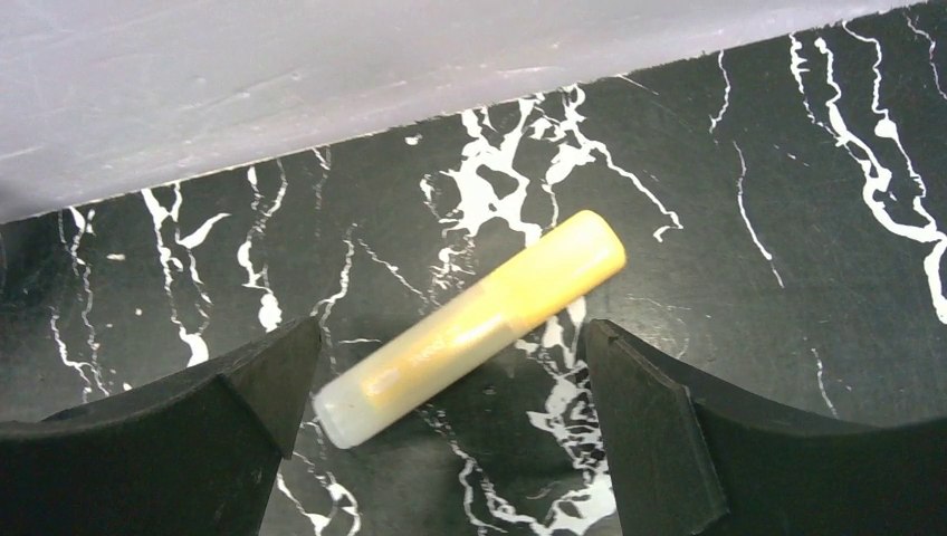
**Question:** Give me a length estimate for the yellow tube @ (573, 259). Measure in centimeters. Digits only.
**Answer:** 12.0

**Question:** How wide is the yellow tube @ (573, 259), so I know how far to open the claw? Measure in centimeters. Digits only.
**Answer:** 2.3

